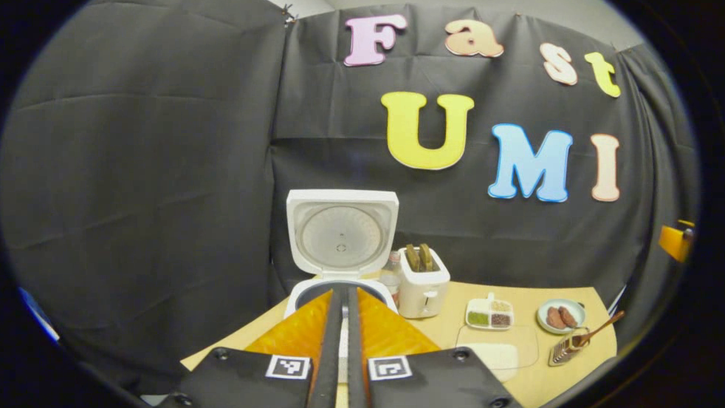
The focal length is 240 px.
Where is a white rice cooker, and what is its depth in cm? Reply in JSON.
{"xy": [342, 238], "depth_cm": 60.7}
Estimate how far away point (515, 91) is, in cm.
72.0
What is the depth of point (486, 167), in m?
0.825
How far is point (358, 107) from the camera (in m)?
1.010
